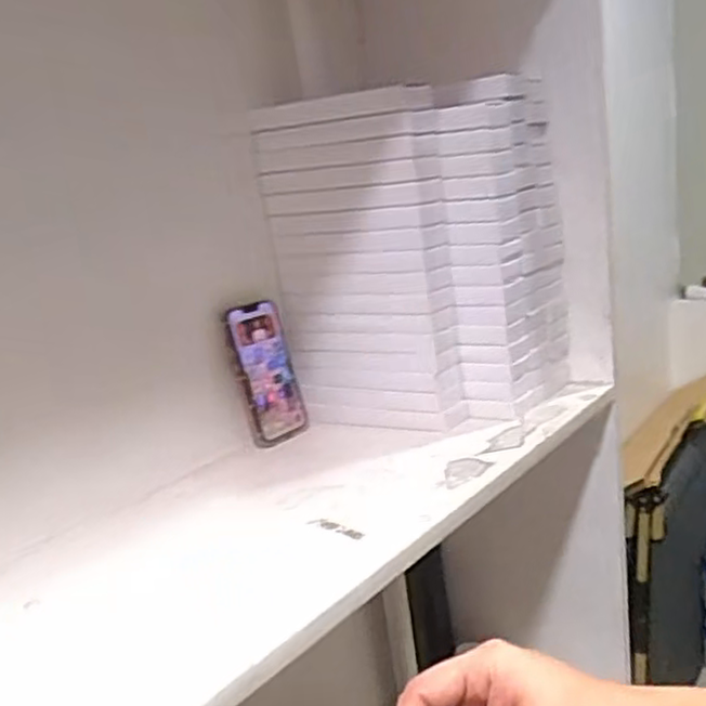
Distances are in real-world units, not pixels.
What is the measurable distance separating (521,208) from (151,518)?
481 mm

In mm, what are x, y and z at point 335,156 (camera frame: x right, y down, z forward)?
(-14, -193, 820)

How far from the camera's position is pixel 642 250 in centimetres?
200.3

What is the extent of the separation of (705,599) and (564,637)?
0.966 meters

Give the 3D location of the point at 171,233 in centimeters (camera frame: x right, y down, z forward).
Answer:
(-19.2, -12.5, 90.2)

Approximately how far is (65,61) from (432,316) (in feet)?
1.340

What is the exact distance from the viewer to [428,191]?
0.786 m

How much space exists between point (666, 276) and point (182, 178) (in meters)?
1.561

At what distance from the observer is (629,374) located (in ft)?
6.596

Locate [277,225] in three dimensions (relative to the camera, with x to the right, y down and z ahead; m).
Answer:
(-0.076, -0.133, 0.878)

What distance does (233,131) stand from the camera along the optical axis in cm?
86.0

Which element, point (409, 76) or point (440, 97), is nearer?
point (440, 97)

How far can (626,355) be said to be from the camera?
2008mm

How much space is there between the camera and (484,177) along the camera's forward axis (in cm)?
78.9

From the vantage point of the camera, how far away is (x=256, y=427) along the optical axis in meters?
0.845

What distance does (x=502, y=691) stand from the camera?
12.78 inches

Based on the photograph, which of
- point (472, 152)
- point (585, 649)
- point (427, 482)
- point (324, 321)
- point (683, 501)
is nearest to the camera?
point (427, 482)

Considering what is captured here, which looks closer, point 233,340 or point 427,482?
point 427,482

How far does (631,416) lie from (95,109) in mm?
1590

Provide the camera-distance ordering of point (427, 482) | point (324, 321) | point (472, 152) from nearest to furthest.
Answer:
point (427, 482) < point (472, 152) < point (324, 321)

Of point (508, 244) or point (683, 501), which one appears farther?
point (683, 501)

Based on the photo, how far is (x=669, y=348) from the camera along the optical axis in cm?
202.1

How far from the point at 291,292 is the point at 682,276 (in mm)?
1538
